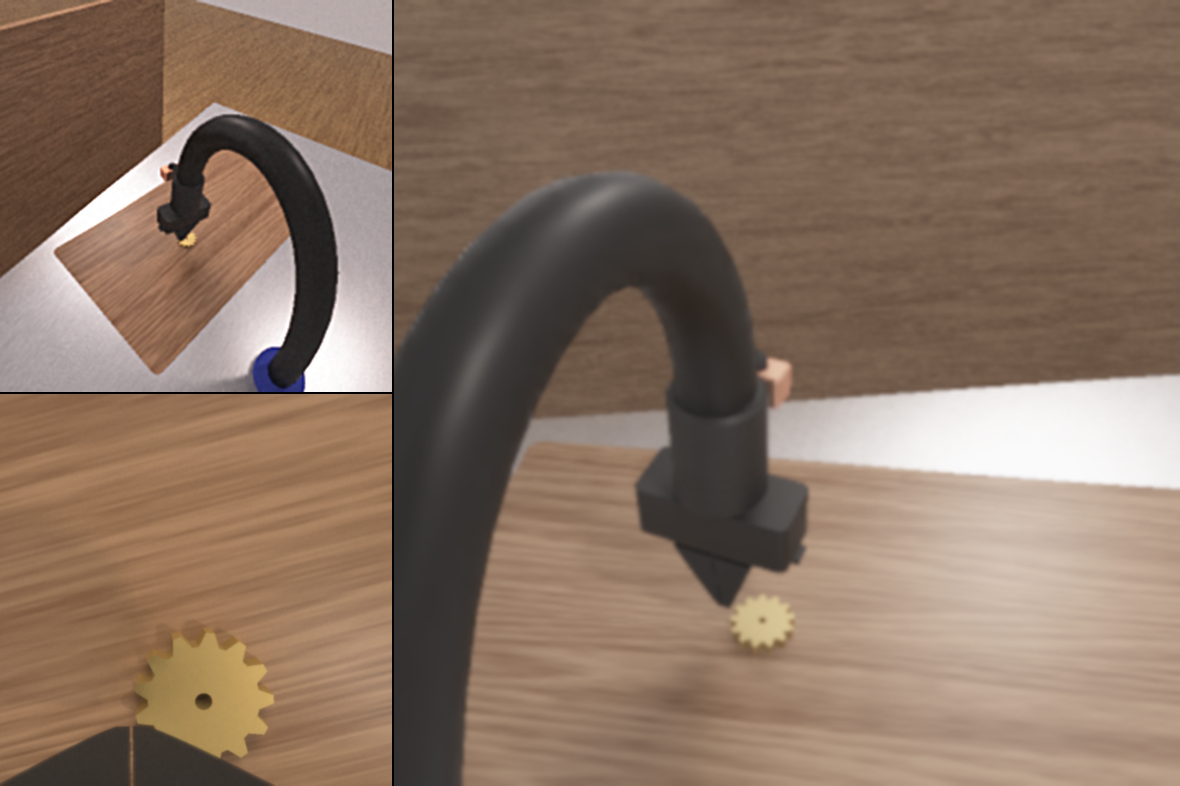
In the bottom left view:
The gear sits 16cm from the camera.
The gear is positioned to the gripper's right.
